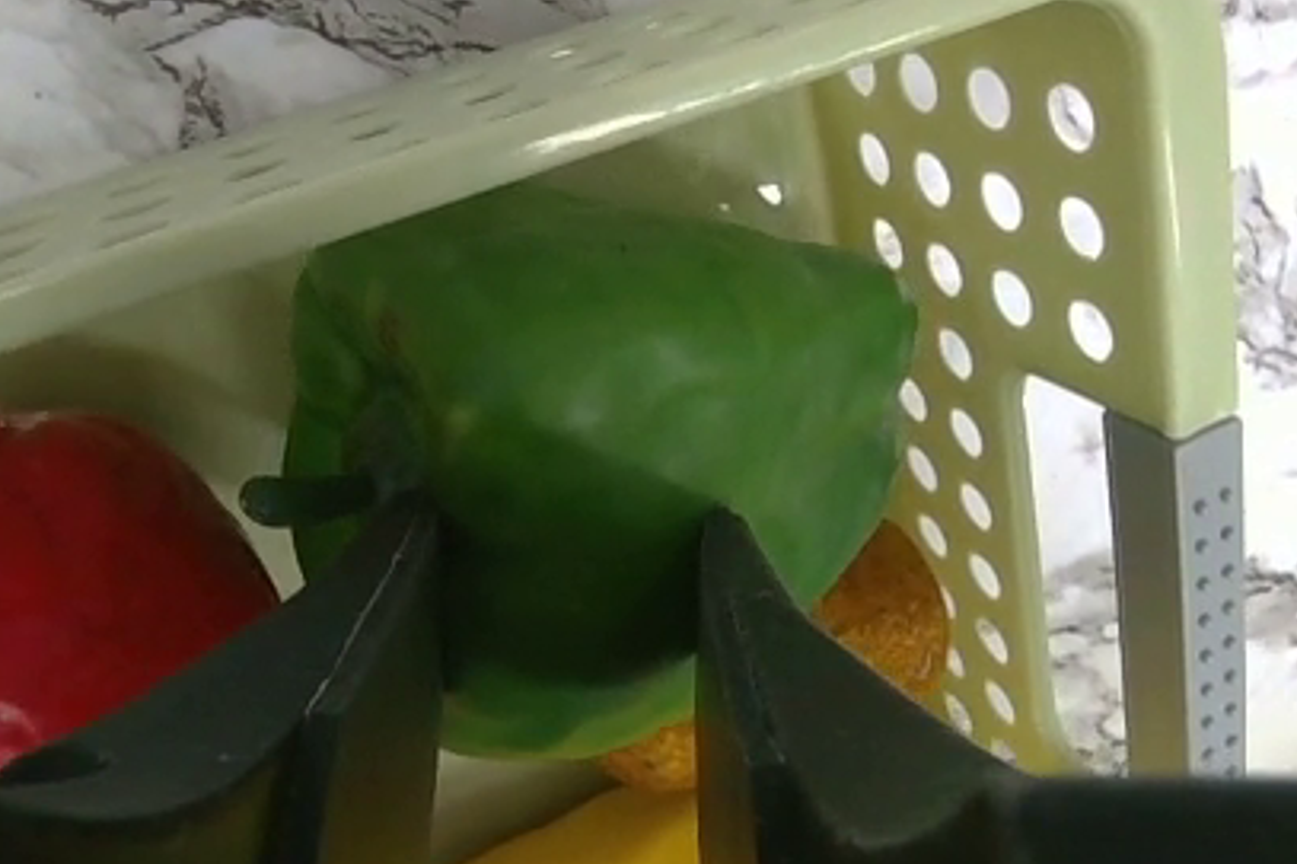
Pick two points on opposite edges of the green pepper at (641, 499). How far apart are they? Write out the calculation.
Physical size: about 7.7 cm
Edge pixels: (295, 415), (855, 551)
Size in pixels = sqrt((855 - 295)^2 + (551 - 415)^2) = 576 px
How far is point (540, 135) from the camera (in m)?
0.118
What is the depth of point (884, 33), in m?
0.123
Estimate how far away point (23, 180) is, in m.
0.181
